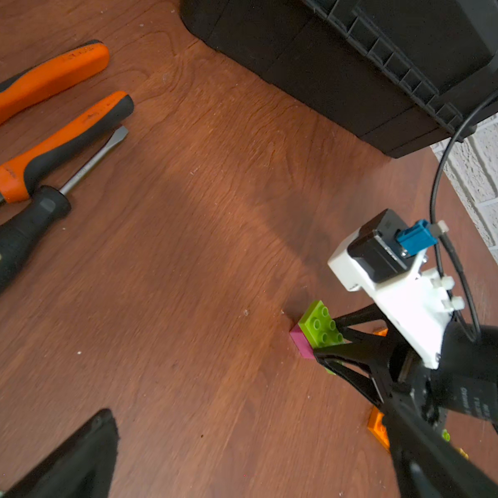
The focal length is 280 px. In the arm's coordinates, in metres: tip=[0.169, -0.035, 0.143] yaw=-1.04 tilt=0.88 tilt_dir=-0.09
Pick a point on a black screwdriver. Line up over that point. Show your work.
Black screwdriver: at (3, 254)
Going straight down, the gripper lands at: (145, 364)
Offset right in the picture ≈ -0.085 m
Offset up in the picture ≈ 0.063 m
Picture right, in the arm's axes = (cos(yaw), sin(yaw)) = (cos(-1.04), sin(-1.04)) = (0.506, -0.862)
Picture up, in the arm's axes = (-sin(yaw), cos(yaw)) = (0.862, 0.506)
Move = offset right × picture right + offset up × picture up = -0.085 × (0.506, -0.862) + 0.063 × (0.862, 0.506) = (0.011, 0.105) m
Target = tip + move = (0.169, -0.035) + (0.011, 0.105) = (0.180, 0.070) m
Distance to move = √(0.011² + 0.105²) = 0.106 m
Lined up to begin with (within 0.02 m)? 0.106 ≥ 0.02, so no
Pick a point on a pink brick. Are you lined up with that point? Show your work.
Pink brick: at (301, 344)
Going straight down, the gripper lands at: (145, 364)
Offset right in the picture ≈ 0.150 m
Offset up in the picture ≈ 0.007 m
Picture right, in the arm's axes = (cos(yaw), sin(yaw)) = (cos(-1.04), sin(-1.04)) = (0.506, -0.862)
Picture up, in the arm's axes = (-sin(yaw), cos(yaw)) = (0.862, 0.506)
Move = offset right × picture right + offset up × picture up = 0.150 × (0.506, -0.862) + 0.007 × (0.862, 0.506) = (0.082, -0.126) m
Target = tip + move = (0.169, -0.035) + (0.082, -0.126) = (0.251, -0.161) m
Distance to move = √(0.082² + (-0.126)²) = 0.150 m
Lined up (within 0.02 m)? 0.150 ≥ 0.02, so no
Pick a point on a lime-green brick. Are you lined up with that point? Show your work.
Lime-green brick: at (321, 330)
Going straight down, the gripper lands at: (145, 364)
Offset right in the picture ≈ 0.163 m
Offset up in the picture ≈ 0.020 m
Picture right, in the arm's axes = (cos(yaw), sin(yaw)) = (cos(-1.04), sin(-1.04)) = (0.506, -0.862)
Picture up, in the arm's axes = (-sin(yaw), cos(yaw)) = (0.862, 0.506)
Move = offset right × picture right + offset up × picture up = 0.163 × (0.506, -0.862) + 0.020 × (0.862, 0.506) = (0.100, -0.130) m
Target = tip + move = (0.169, -0.035) + (0.100, -0.130) = (0.269, -0.165) m
Distance to move = √(0.100² + (-0.130)²) = 0.164 m
Lined up (within 0.02 m)? 0.164 ≥ 0.02, so no
